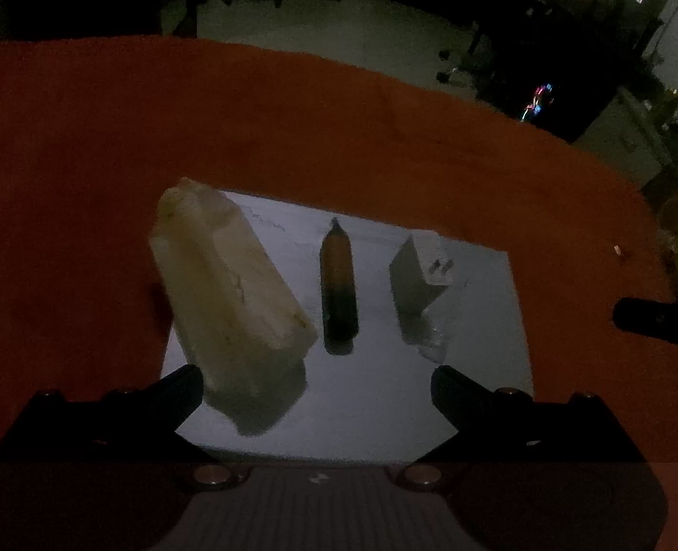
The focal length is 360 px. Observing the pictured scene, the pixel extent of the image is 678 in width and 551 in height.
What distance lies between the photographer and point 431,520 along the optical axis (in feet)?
0.153

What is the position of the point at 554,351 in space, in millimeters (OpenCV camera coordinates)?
(267, 91, 379)

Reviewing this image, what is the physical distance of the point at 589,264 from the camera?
0.478 m

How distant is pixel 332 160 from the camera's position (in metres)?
0.443

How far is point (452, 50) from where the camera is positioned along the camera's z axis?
2056 mm

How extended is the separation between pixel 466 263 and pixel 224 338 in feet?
0.883

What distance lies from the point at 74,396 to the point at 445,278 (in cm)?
33.4

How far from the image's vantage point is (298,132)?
45.7cm

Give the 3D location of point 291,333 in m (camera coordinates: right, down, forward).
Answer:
(-0.030, 0.037, 0.225)

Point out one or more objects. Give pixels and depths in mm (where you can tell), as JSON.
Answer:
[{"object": "large pale crystal", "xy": [224, 287], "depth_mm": 214}, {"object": "white sheet", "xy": [474, 336], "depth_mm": 330}, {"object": "orange tabletop", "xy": [80, 167], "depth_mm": 352}, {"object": "small clear block", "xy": [419, 273]}, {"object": "brown-to-dark pointed stone", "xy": [338, 282], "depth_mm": 292}]

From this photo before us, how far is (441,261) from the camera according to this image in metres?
0.288

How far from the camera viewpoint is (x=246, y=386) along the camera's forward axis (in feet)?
0.728

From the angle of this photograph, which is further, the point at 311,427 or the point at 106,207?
the point at 106,207

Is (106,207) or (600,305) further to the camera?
(600,305)

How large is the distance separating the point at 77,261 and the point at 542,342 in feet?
1.735

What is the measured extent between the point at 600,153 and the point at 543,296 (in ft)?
2.923

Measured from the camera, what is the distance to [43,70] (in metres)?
0.436

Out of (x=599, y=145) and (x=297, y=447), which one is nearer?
(x=297, y=447)
